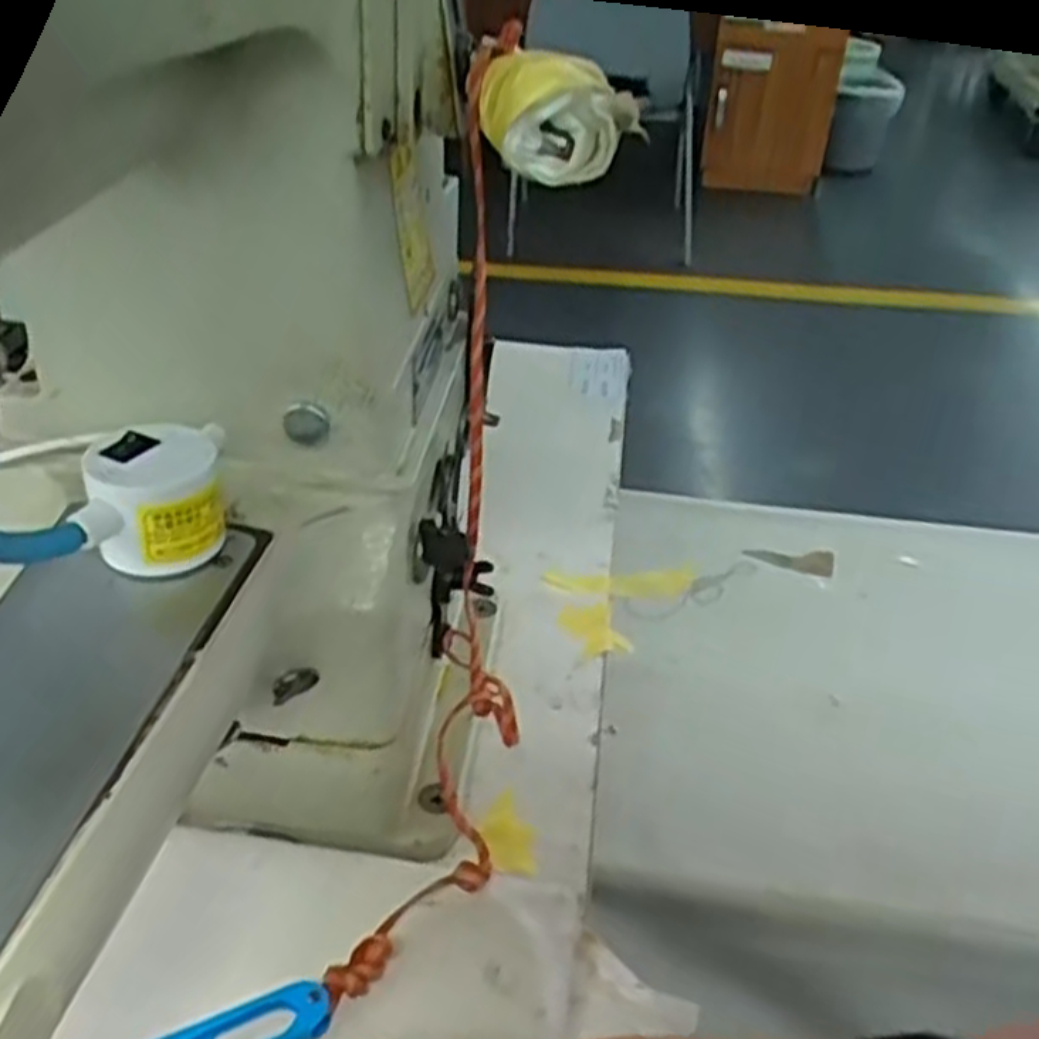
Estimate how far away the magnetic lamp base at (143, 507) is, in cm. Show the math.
Edges: (152, 424), (152, 578)
Real span: about 4.4 cm
Apparent span = 578 - 424 = 154 px
Focal length: about 1040 px
Distance from the camera = focal length * real span / apparent span = 1040 * 4.4 / 154 = 29.7 cm
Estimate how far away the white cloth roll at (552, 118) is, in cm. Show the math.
Edges: (478, 117), (641, 117)
Real span: about 4.4 cm
Apparent span = 641 - 478 = 163 px
Distance from the camera = focal length * real span / apparent span = 1040 * 4.4 / 163 = 28.1 cm
